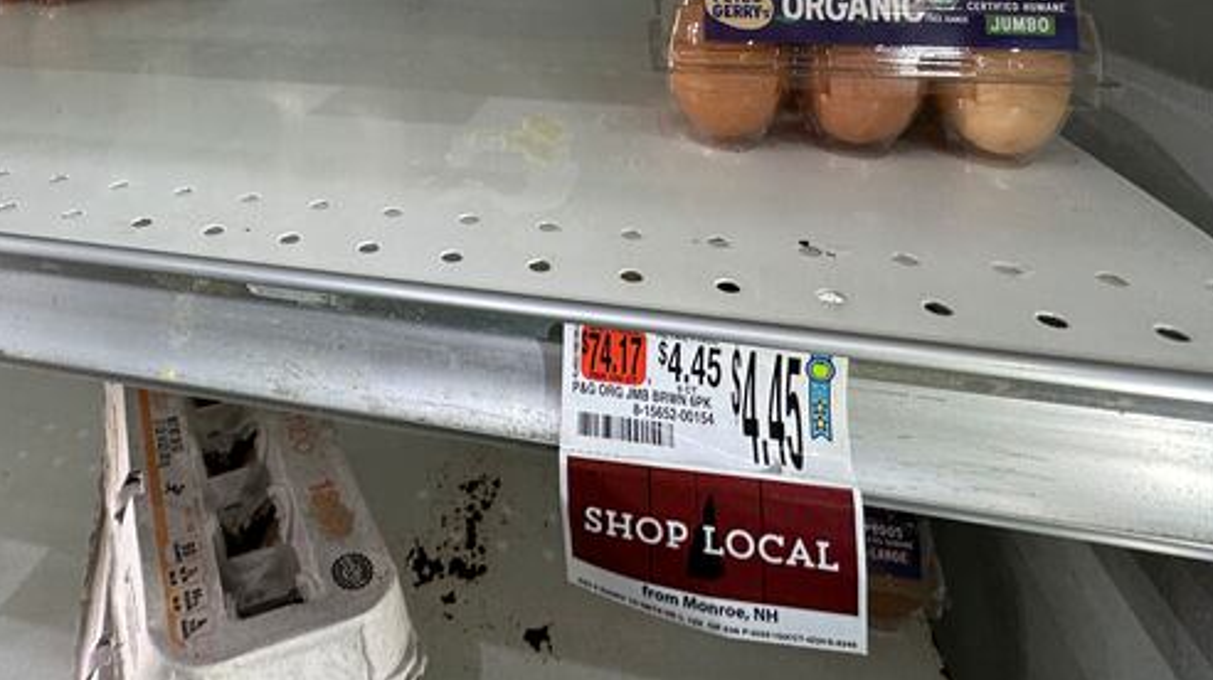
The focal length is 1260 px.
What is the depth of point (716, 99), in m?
0.472
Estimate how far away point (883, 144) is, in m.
0.473
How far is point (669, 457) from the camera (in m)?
0.346
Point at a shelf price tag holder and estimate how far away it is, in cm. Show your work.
Pixel: (713, 486)
Edge pixels: (563, 336), (866, 641)
Apparent span = √((866 − 563)² + (641 − 336)²) = 430 px
True span ≈ 11.8 cm
Distance from the camera = focal length × true span ÷ apparent span = 1260 × 11.8 ÷ 430 = 34.6 cm
